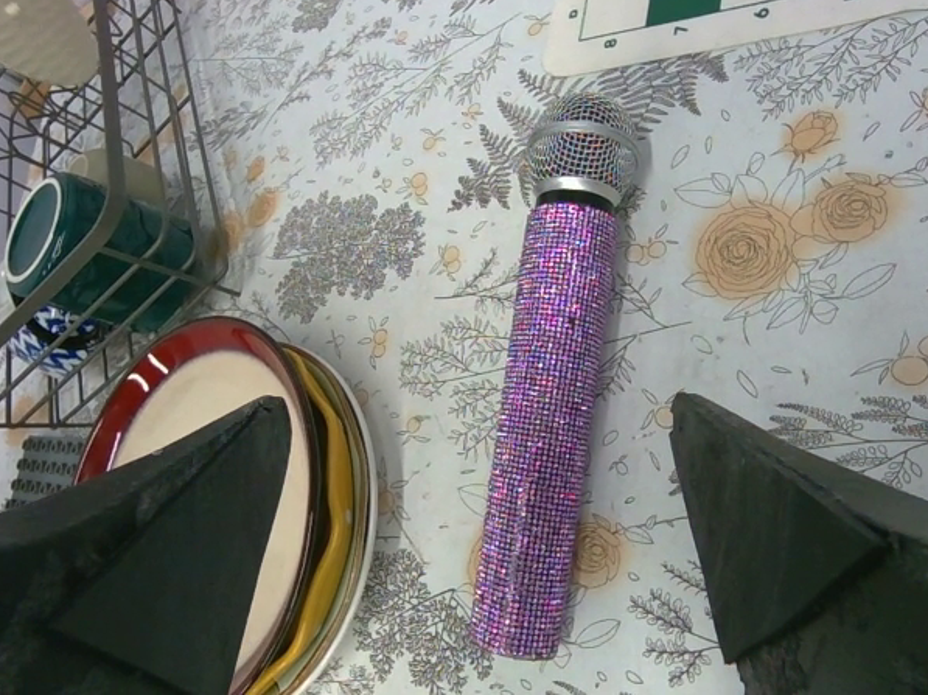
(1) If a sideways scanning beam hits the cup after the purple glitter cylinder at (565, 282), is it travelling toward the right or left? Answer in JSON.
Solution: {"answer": "left"}
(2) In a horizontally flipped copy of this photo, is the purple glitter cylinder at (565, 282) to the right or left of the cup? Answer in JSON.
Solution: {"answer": "left"}
